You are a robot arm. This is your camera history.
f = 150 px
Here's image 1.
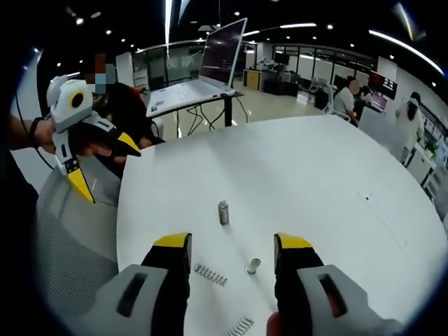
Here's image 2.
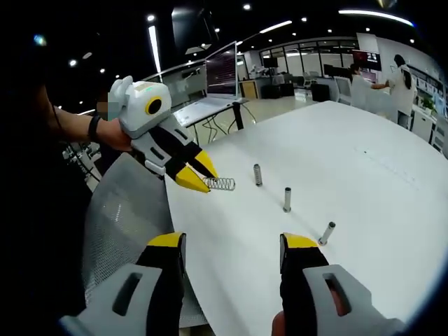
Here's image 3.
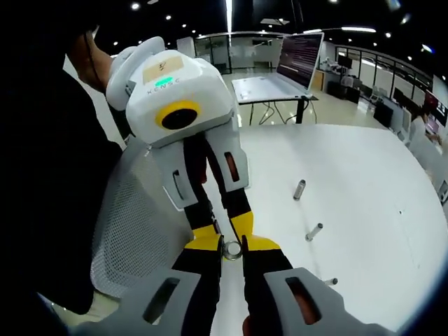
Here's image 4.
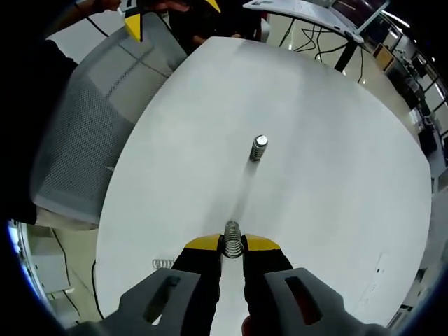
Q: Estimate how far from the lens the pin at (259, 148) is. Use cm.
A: 15.6 centimetres
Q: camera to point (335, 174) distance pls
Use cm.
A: 19.6 centimetres
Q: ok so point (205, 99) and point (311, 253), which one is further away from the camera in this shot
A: point (205, 99)
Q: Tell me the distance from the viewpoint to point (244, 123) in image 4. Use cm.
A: 22.1 centimetres
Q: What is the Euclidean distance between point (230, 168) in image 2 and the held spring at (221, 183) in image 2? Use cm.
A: 23.9 centimetres
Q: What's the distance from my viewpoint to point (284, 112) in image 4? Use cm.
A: 22.5 centimetres
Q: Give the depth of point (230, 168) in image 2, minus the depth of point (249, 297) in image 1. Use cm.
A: 28.4 centimetres
